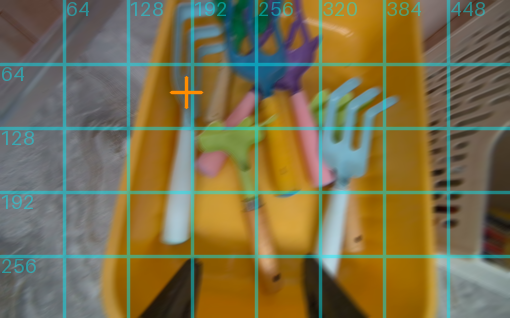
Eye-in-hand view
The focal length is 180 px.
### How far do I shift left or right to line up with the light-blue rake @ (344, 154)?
To be in line with the light-blue rake @ (344, 154), the fingertips should slide 10 cm to the right.

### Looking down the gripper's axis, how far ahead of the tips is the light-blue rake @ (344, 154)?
The approach depth from the fingertips to the light-blue rake @ (344, 154) is about 12 cm.

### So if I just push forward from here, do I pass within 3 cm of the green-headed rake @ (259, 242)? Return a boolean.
False

